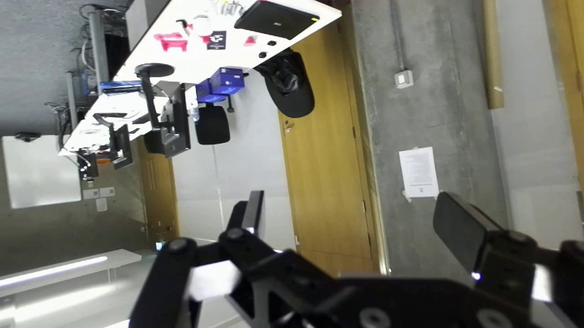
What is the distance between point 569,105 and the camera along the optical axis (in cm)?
175.1

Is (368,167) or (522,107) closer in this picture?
(522,107)

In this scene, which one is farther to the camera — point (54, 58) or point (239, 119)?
point (239, 119)

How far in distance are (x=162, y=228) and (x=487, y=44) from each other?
20.452 feet

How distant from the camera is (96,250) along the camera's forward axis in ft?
21.60

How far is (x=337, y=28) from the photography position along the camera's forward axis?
9.329ft

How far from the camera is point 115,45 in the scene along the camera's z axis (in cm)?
284.8

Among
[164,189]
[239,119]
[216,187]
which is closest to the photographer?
[239,119]

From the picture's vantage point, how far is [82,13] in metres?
2.48

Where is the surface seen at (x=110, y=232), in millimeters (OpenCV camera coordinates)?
(-3828, 1490, 6768)

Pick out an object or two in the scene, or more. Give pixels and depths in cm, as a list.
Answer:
- white desk [242, 54]: 188.1 cm

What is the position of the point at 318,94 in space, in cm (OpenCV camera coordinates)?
(30.4, -68.4, 306.9)

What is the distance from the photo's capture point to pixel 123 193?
275.79 inches

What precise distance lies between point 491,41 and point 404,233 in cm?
133.6

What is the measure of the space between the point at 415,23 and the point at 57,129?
6.53 meters

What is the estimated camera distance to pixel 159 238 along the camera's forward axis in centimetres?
659.6

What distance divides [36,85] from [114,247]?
13.557 feet

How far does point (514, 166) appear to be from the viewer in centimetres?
200.2
